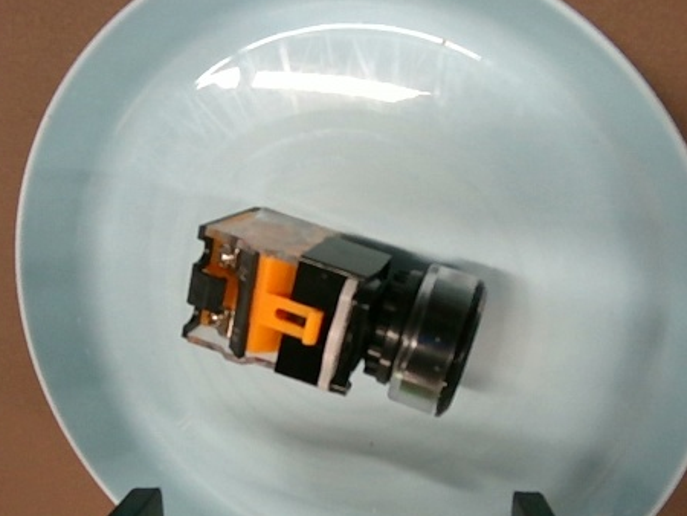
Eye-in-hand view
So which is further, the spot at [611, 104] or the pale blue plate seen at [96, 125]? The pale blue plate seen at [96, 125]
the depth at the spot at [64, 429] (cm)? 18.0 cm
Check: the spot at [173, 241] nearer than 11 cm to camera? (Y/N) N
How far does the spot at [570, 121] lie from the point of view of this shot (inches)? 5.4 in
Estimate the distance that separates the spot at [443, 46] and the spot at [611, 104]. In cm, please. 4.1 cm
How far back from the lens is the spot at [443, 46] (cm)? 14.3 cm
